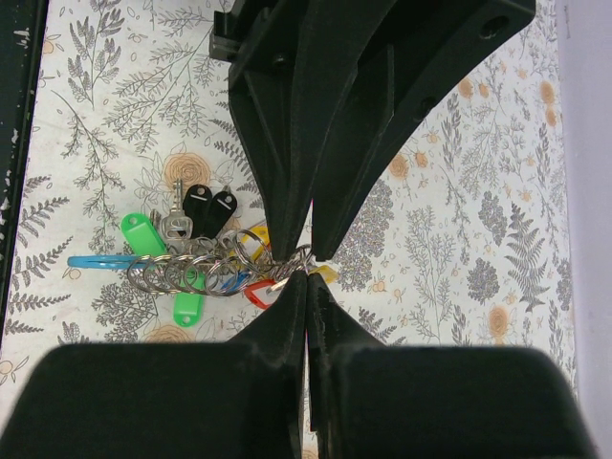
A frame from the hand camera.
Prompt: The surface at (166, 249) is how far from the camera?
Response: 12.1 inches

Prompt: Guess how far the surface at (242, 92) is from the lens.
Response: 6.3 inches

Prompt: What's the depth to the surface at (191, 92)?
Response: 13.0 inches

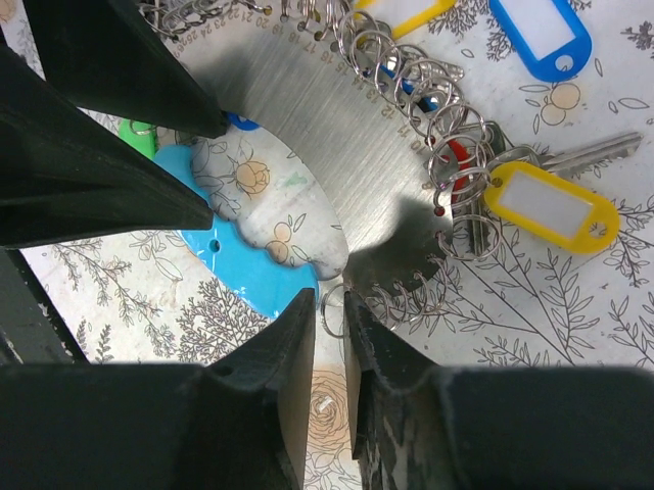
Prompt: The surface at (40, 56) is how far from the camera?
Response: 6.4 inches

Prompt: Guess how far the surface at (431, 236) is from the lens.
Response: 6.2 inches

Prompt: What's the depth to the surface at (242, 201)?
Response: 7.8 inches

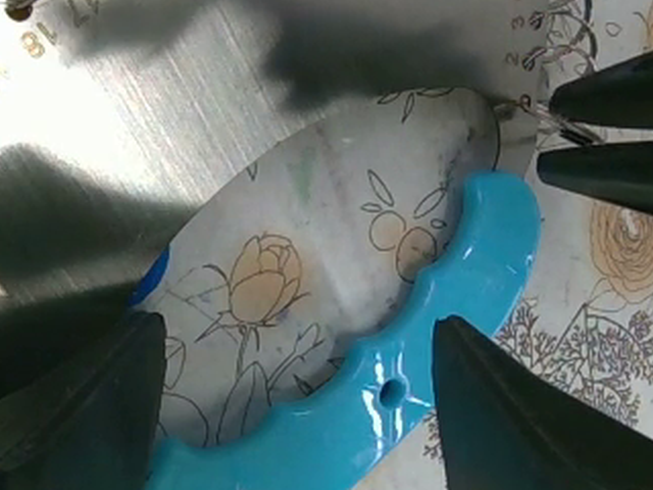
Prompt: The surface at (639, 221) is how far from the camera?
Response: 8.8 inches

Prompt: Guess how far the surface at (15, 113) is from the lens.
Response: 4.8 inches

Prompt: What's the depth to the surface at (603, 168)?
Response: 6.2 inches

